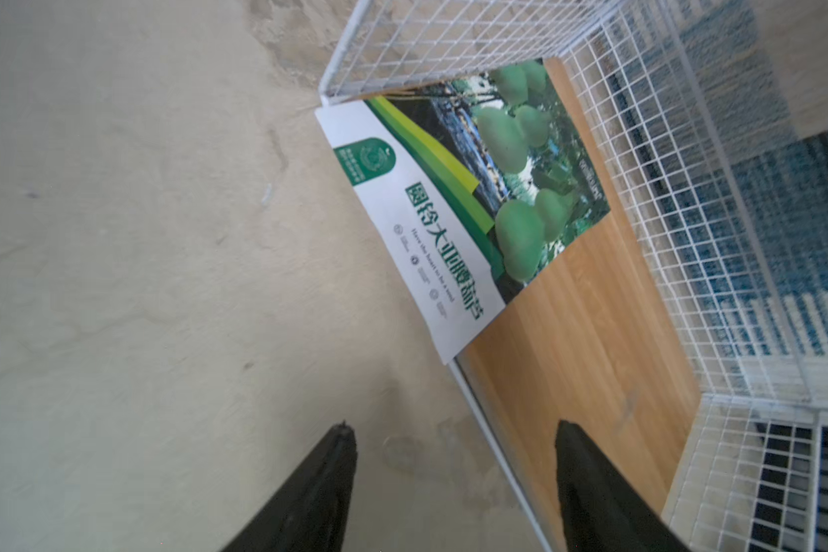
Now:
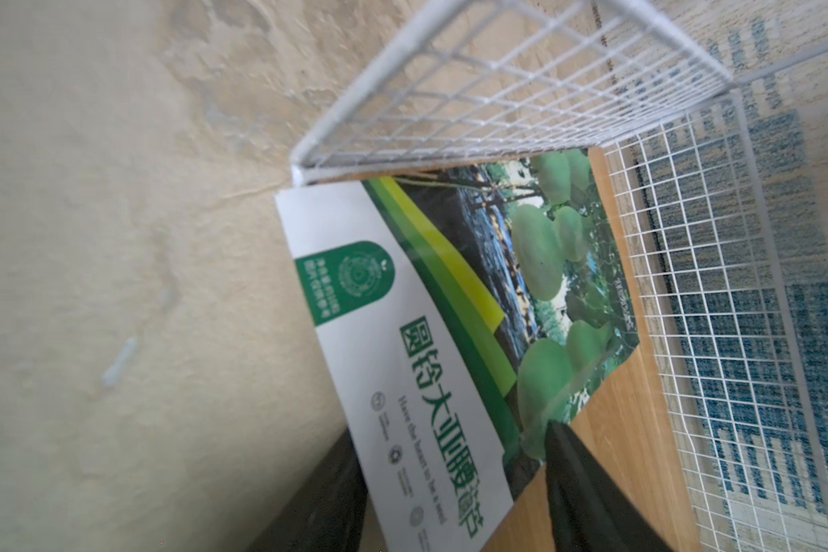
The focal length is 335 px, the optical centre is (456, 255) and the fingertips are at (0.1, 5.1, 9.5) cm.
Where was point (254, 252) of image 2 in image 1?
[319, 141]
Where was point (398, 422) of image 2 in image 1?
[413, 242]
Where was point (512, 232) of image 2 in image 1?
[478, 127]
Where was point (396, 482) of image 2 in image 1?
[418, 274]
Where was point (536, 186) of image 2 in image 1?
[496, 92]
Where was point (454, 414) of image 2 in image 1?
[450, 241]
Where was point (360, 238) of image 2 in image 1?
[369, 135]
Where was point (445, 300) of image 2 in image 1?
[433, 172]
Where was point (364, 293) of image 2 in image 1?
[378, 169]
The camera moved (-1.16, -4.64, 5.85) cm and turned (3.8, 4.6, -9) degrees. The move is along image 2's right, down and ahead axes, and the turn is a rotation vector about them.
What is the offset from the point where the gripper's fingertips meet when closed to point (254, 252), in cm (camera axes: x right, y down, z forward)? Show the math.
Match in image 1: (319, 141)
Lens distortion: small, but non-square pixels can throw off triangulation
Estimated depth ≈ 8.8 cm
Right of the camera = (x - centre x) * depth / focal length = (254 - 456) * 8.8 / 335 = -5.3 cm
Down from the camera = (y - centre y) * depth / focal length = (252 - 255) * 8.8 / 335 = -0.1 cm
From the fingertips = (right, down, depth) - fingertips = (-5.3, -0.1, 8.8) - (0.1, 5.1, 9.5) = (-5.4, -5.2, -0.7) cm
Would the fingertips close on that exact spot? no
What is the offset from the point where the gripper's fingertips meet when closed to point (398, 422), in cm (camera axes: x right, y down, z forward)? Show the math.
Match in image 1: (413, 242)
Lens distortion: small, but non-square pixels can throw off triangulation
Estimated depth ≈ 9.1 cm
Right of the camera ≈ -1.6 cm
Down from the camera ≈ 4.2 cm
From the fingertips = (right, down, depth) - fingertips = (-1.6, 4.2, 9.1) - (0.1, 5.1, 9.5) = (-1.7, -0.9, -0.4) cm
Would the fingertips close on that exact spot? yes
